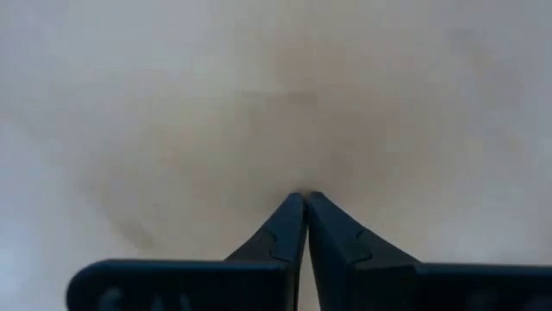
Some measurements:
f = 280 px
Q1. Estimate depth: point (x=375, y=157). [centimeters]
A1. ~9.1 cm

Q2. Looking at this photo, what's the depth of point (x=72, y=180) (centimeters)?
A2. ~9.8 cm

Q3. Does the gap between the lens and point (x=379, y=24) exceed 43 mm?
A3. yes

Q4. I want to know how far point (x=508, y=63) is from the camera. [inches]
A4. ~3.0 in

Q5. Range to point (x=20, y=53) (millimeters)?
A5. ~82 mm

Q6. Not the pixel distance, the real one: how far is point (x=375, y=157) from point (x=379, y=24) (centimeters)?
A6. ~3.9 cm

